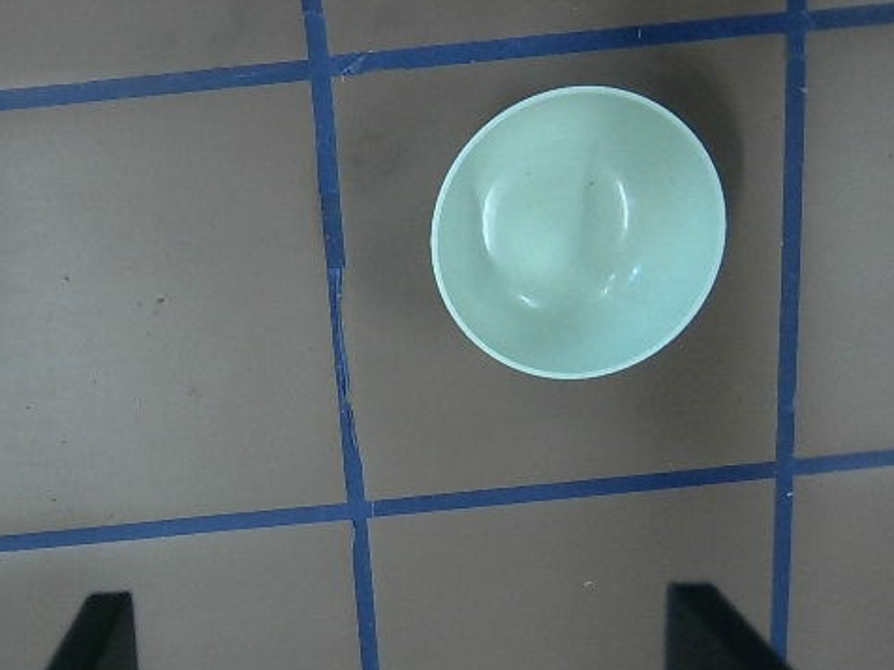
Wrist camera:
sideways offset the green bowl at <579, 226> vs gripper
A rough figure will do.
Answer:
12 centimeters to the right, more or less.
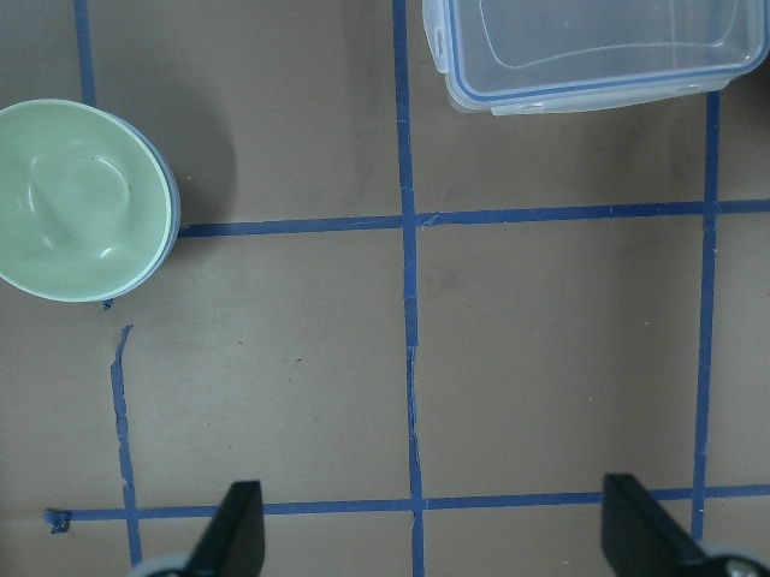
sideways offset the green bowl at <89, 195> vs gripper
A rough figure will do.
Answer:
24 centimeters to the left, more or less.
